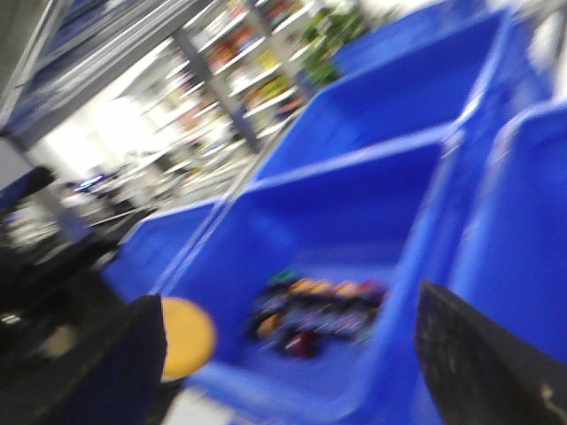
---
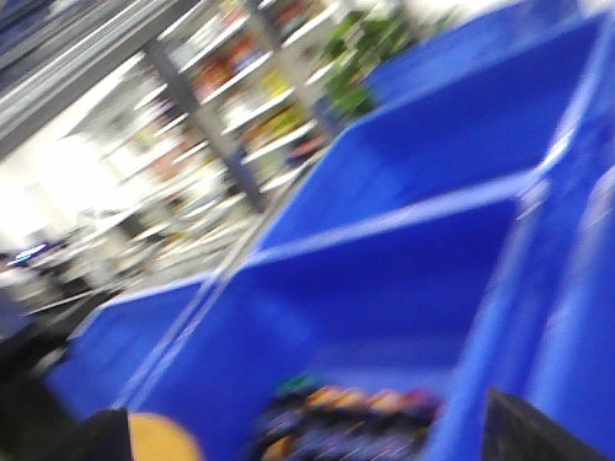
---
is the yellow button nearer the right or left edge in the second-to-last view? left
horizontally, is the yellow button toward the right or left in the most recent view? left
